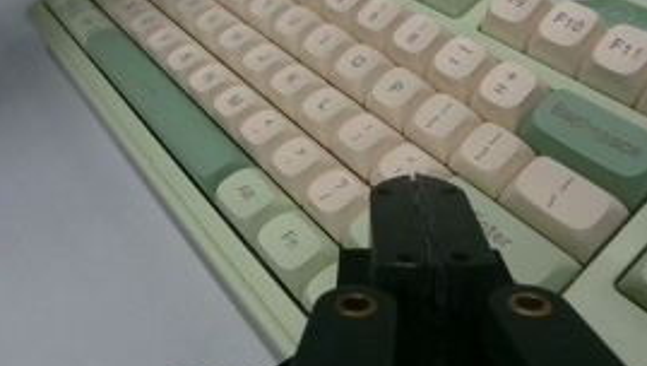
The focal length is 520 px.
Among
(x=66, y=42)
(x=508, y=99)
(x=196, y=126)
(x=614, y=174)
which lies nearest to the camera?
(x=614, y=174)

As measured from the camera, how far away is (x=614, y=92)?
138 mm

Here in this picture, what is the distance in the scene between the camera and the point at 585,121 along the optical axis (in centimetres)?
13.1

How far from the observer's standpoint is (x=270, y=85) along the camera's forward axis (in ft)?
0.60

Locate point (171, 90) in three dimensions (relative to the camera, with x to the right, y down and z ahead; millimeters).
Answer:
(-55, -34, 198)

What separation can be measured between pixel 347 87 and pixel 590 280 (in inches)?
3.76

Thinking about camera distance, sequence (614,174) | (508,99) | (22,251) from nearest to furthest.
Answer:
1. (614,174)
2. (508,99)
3. (22,251)

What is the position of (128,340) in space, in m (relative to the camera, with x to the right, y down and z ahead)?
(-0.063, 0.051, 0.174)

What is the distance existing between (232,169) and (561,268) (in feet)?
0.33

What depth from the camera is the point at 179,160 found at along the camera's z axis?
0.592 feet

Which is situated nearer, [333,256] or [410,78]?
[333,256]

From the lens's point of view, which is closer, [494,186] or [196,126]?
[494,186]

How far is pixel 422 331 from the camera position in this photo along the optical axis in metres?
0.07

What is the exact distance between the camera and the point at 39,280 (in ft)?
0.66

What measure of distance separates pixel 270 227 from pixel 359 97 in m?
0.05

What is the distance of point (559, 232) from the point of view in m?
0.12

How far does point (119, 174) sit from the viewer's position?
0.22 metres

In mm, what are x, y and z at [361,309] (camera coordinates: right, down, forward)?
(5, 17, 68)

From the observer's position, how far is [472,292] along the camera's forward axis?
70mm

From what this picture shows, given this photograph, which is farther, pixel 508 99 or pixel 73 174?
pixel 73 174

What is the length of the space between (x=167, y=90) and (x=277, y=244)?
8.6 cm

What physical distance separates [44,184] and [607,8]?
0.744 ft

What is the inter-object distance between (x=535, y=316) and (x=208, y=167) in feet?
0.41
